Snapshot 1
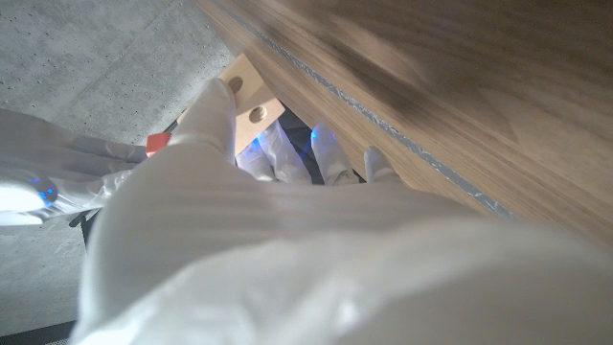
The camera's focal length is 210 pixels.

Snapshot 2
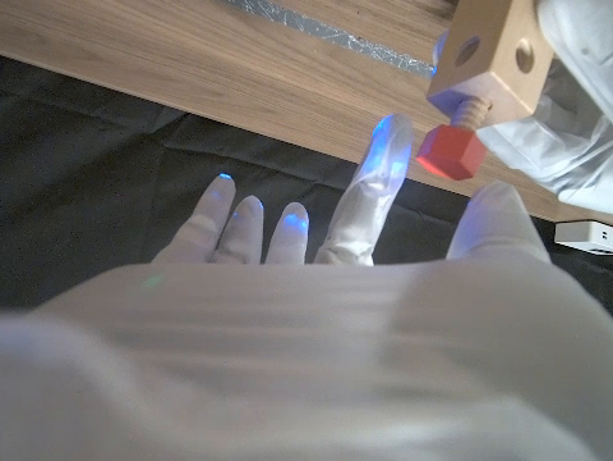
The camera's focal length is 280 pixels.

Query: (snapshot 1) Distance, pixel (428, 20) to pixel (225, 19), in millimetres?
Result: It's about 513 mm.
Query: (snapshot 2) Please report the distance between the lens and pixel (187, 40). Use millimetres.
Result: 319 mm.
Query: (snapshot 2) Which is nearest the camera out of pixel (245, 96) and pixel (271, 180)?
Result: The closer one is pixel (245, 96).
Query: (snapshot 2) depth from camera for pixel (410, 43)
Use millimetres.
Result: I'd estimate 283 mm.
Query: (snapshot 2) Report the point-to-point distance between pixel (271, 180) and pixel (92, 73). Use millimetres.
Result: Just about 302 mm.
